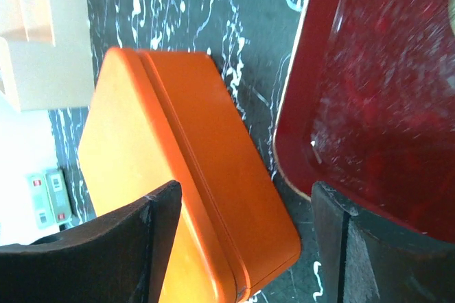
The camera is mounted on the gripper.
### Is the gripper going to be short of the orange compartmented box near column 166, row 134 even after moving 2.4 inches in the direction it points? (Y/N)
N

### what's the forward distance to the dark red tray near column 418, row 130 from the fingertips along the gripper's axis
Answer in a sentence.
The gripper's remaining advance to be level with the dark red tray is 0.6 inches.

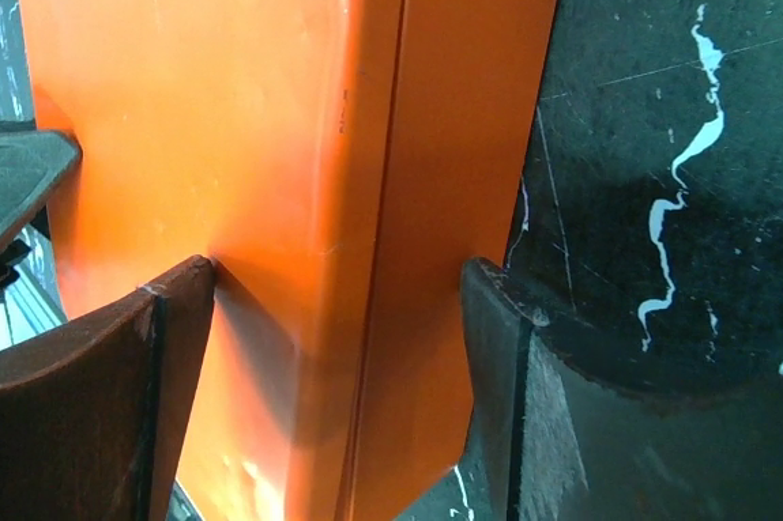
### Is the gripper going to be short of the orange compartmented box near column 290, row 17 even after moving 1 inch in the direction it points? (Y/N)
N

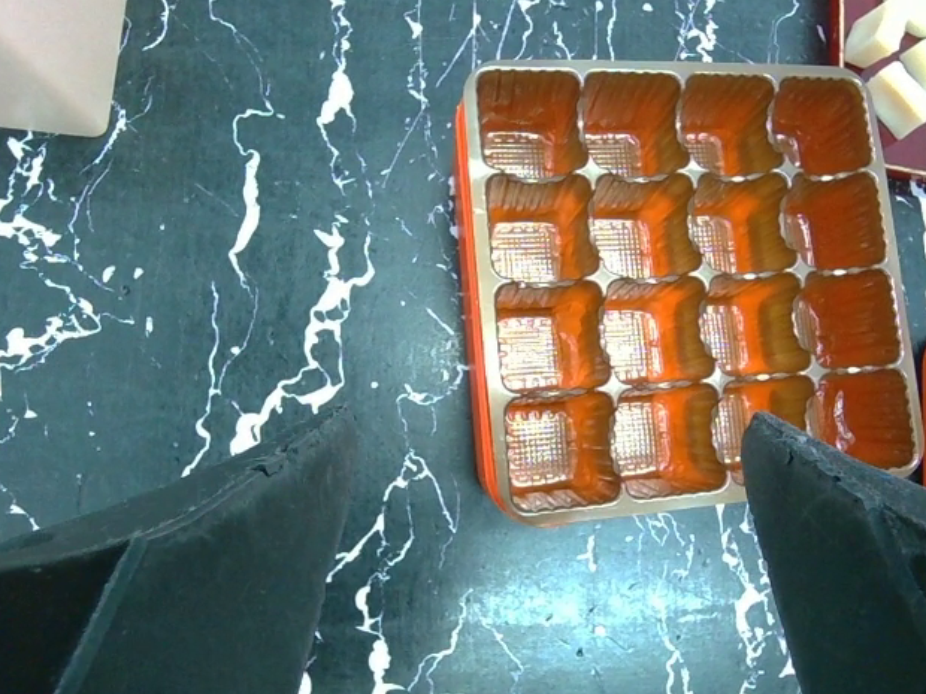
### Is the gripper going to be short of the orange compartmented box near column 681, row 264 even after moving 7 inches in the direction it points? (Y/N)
N

